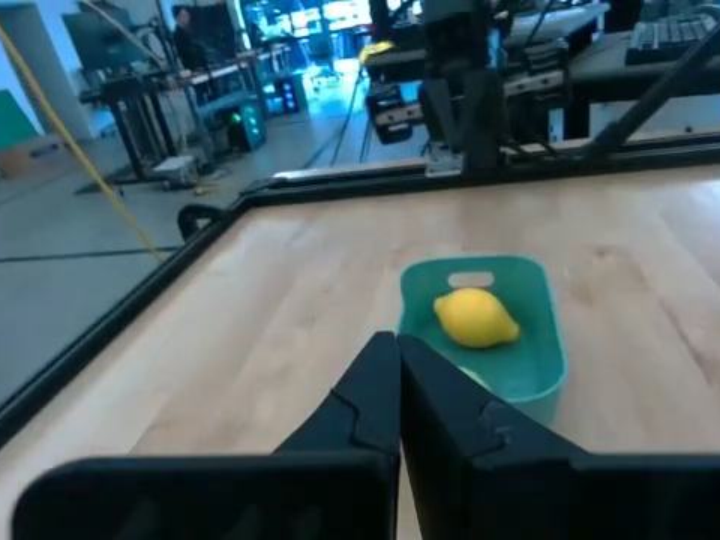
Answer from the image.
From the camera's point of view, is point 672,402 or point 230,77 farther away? point 230,77
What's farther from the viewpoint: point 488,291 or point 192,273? point 192,273
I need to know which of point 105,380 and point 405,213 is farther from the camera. point 405,213
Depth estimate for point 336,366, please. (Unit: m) 0.378 metres
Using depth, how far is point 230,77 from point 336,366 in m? 4.451 metres
